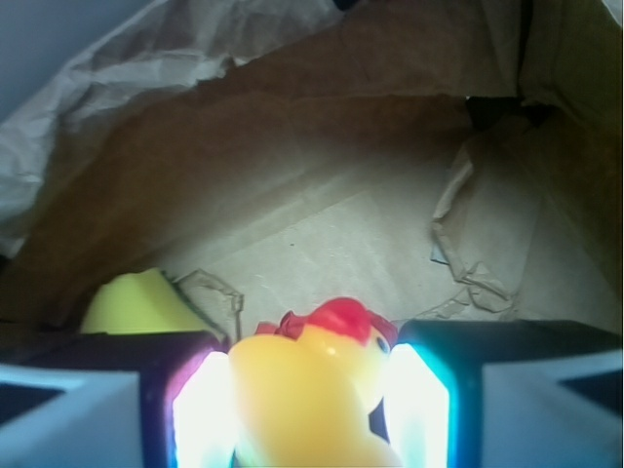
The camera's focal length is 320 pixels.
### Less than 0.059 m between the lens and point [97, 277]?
nope

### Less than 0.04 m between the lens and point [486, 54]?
nope

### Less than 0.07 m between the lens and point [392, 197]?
nope

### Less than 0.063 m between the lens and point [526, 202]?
nope

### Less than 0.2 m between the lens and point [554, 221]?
yep

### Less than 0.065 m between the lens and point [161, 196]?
nope

